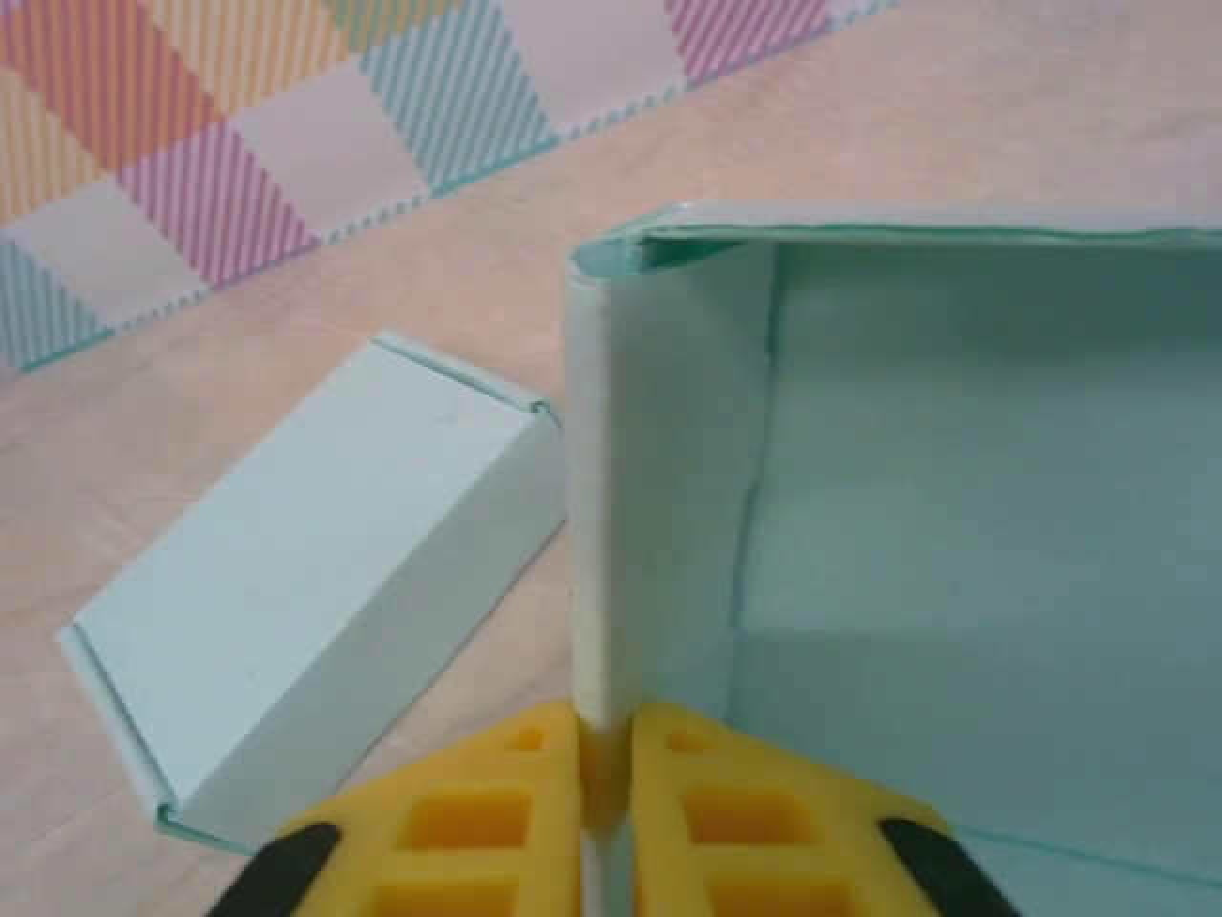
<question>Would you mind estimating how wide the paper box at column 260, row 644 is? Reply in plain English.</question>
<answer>Approximately 0.152 m.</answer>
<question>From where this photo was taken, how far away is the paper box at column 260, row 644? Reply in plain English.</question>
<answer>Somewhere near 0.212 m.</answer>
